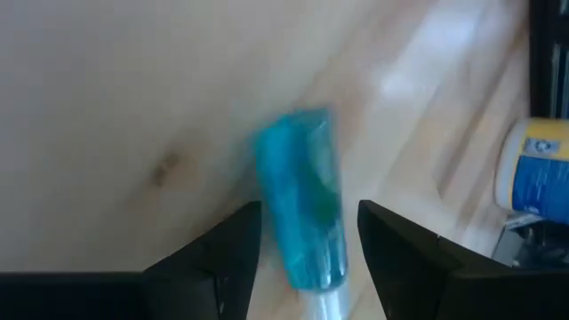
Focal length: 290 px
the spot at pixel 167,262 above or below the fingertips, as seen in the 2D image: below
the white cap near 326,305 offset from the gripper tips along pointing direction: 2.2 centimeters
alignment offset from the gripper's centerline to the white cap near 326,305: 1.1 centimeters right, then 6.9 centimeters down
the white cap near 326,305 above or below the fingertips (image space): below
